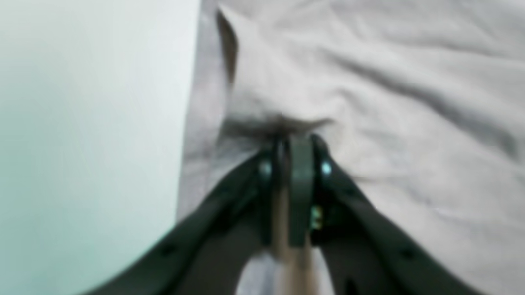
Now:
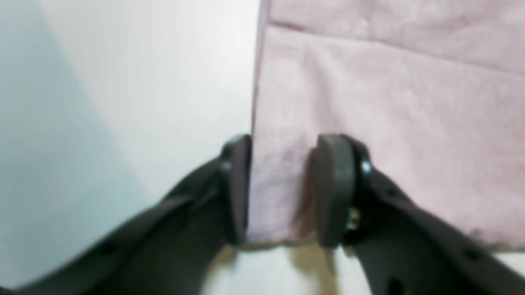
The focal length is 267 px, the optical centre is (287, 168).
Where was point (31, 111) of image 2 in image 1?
out of view
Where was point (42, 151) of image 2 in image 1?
out of view
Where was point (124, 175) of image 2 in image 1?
out of view
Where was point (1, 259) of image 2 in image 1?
out of view
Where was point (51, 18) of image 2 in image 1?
out of view
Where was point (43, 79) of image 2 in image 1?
out of view
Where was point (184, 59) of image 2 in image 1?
out of view
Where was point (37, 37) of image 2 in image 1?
out of view
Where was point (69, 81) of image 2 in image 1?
out of view
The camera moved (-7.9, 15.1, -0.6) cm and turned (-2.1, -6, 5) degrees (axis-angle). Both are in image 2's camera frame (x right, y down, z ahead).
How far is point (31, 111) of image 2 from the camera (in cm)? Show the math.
Match in image 1: out of view, so can't triangulate
Estimated depth ≈ 10.4 cm
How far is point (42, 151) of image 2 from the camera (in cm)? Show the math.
Match in image 1: out of view, so can't triangulate
Estimated depth ≈ 10.5 cm
